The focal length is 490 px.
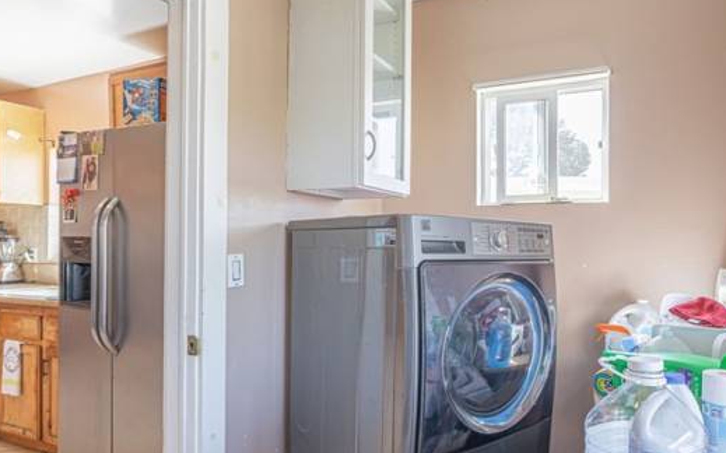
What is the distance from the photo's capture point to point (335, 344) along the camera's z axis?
1.62 meters

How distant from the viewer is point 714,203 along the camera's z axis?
187cm

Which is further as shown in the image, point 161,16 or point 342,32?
point 161,16

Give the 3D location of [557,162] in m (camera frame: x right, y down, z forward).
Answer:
(0.95, -0.31, 2.28)

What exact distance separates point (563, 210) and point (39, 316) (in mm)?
2880

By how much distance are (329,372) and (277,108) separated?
1004mm

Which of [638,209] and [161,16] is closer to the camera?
[638,209]

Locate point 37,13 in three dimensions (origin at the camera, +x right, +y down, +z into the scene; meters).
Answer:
(-1.64, -1.09, 2.84)

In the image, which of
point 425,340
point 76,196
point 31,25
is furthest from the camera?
point 31,25

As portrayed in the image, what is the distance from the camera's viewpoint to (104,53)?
3380 millimetres

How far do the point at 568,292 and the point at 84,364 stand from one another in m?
2.20

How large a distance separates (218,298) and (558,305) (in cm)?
148

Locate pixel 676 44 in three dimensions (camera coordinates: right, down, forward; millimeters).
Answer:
(1355, -789, 1975)

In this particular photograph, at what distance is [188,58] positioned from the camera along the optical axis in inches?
64.6

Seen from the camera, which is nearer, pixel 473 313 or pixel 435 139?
pixel 473 313

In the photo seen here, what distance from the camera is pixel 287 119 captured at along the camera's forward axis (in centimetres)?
198

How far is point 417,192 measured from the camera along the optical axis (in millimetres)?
2574

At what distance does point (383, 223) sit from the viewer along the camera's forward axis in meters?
1.42

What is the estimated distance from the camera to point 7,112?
3919 mm

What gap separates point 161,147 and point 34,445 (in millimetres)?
2172

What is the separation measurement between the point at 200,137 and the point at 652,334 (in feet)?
5.18

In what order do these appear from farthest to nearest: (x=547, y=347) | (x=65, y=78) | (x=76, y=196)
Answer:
1. (x=65, y=78)
2. (x=76, y=196)
3. (x=547, y=347)

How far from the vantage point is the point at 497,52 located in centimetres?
239
